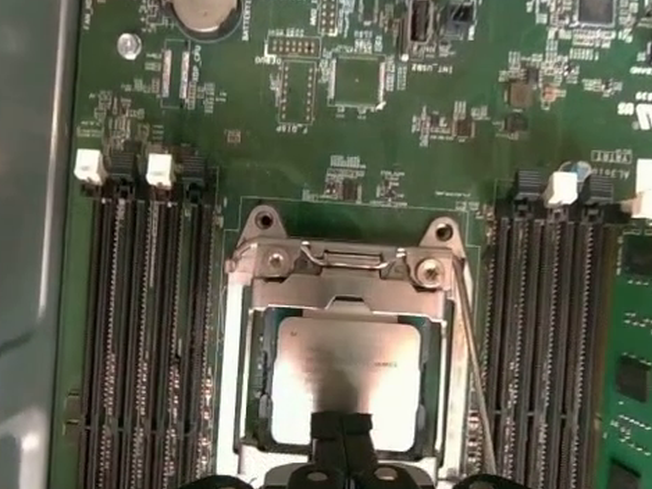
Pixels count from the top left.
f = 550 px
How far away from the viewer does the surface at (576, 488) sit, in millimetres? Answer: ~174 mm
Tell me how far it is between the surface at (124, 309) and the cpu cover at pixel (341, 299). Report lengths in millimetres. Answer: ~67 mm
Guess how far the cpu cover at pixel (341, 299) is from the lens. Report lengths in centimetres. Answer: ~16.6 cm
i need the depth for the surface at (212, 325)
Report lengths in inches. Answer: ~6.7 in
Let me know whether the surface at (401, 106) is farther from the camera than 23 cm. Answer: Nope
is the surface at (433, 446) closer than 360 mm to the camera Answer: Yep
